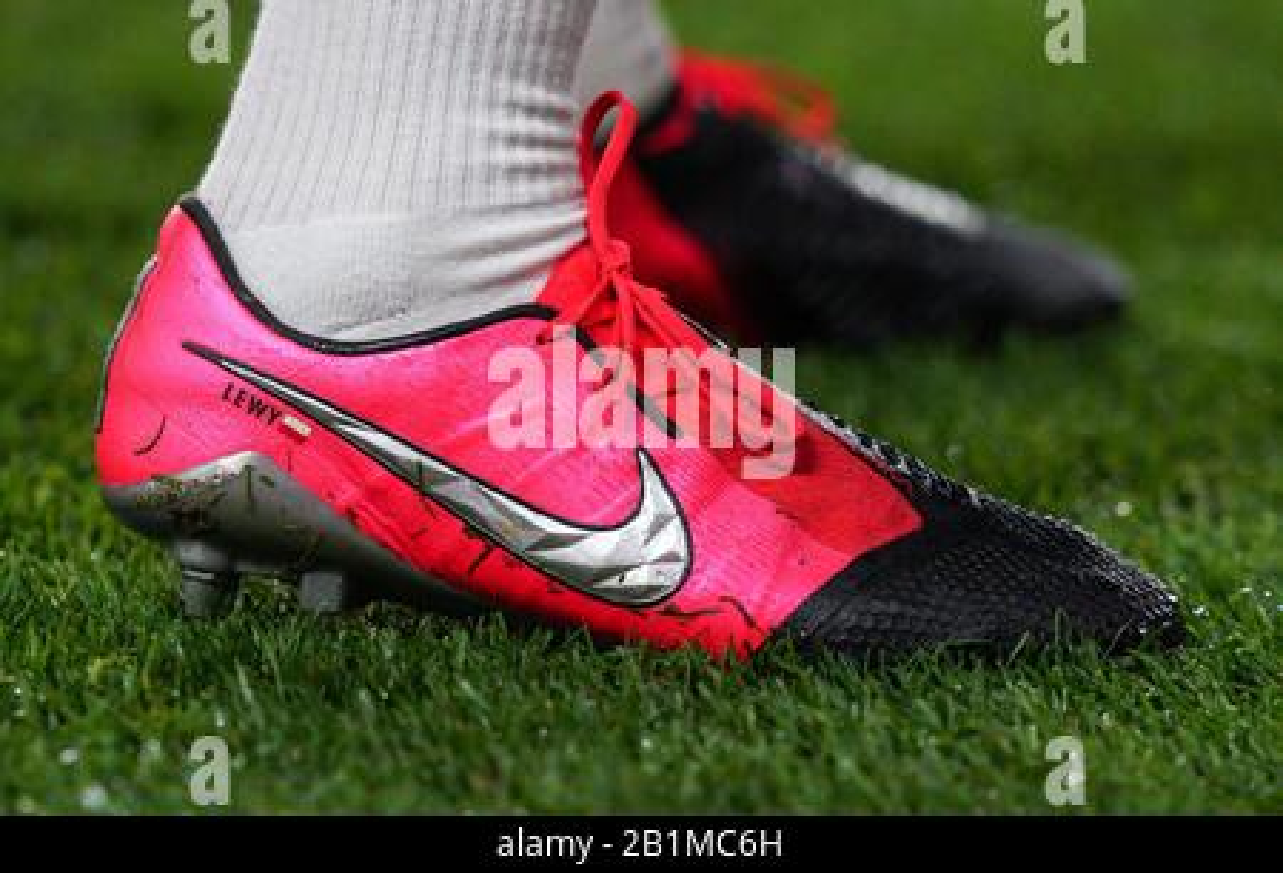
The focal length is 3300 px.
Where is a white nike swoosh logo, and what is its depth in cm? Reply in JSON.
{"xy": [511, 520], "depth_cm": 87.2}
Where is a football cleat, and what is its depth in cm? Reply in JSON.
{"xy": [560, 506], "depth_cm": 87.0}
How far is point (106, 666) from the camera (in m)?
0.852
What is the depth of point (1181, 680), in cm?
86.2
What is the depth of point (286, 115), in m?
0.889
